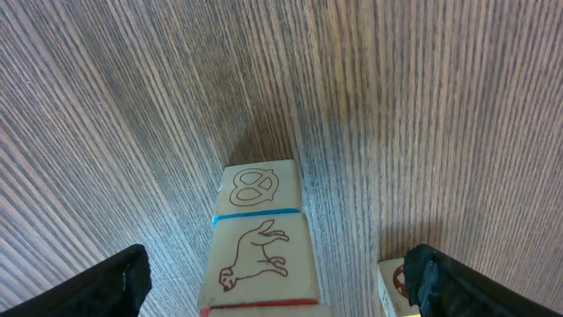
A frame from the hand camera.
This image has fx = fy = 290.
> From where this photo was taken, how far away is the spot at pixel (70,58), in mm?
It's roughly 96 millimetres from the lens.
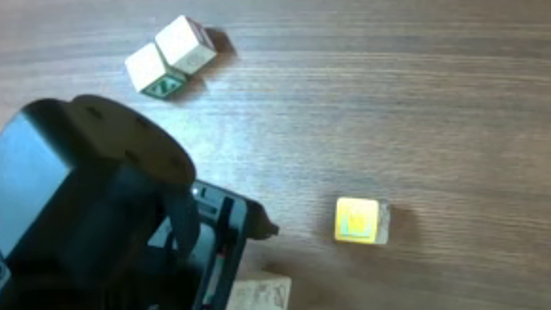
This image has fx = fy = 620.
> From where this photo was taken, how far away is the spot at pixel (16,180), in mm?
It's roughly 242 millimetres from the lens.
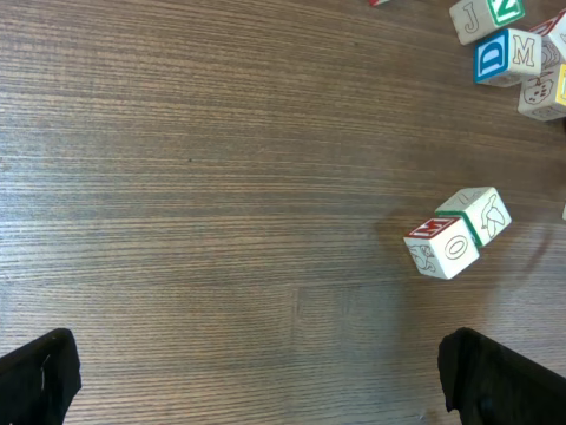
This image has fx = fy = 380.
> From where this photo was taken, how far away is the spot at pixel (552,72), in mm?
It's roughly 287 millimetres from the lens.
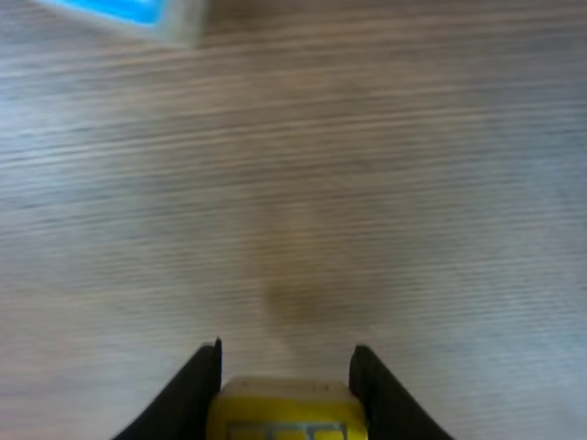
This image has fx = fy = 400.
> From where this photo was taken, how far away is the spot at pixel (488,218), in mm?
It's roughly 115 millimetres from the lens.
